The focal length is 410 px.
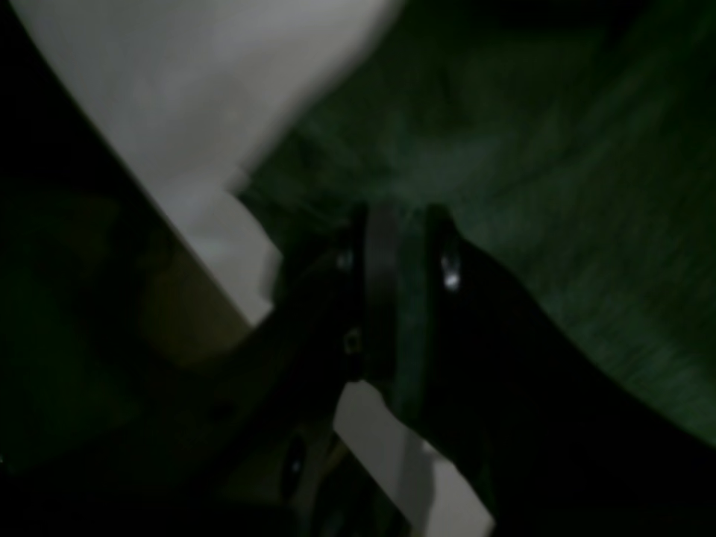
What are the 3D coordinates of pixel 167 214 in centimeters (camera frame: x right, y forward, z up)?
(-9.4, 21.6, 2.7)

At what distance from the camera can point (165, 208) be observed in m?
0.216

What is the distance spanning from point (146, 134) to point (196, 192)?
41mm

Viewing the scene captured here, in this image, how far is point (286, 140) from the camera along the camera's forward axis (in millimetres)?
180

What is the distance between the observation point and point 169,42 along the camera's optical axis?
8.21 inches

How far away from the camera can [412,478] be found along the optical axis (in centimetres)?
18.8

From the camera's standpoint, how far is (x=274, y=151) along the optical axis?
0.602 feet

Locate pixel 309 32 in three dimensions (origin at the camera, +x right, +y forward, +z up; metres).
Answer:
(-0.021, 0.184, 0.104)

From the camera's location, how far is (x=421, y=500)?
188mm

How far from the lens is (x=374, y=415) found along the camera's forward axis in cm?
19.2

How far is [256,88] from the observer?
19.5 centimetres

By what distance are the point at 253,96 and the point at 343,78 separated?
0.049m

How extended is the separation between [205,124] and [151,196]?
47mm

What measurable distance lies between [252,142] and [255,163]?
0.039ft

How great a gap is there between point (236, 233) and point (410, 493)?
0.485 ft

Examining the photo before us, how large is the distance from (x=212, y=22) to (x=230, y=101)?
3.7cm

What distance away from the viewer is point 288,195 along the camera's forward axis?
179 mm

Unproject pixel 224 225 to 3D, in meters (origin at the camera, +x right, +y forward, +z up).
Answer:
(-0.063, 0.206, 0.021)
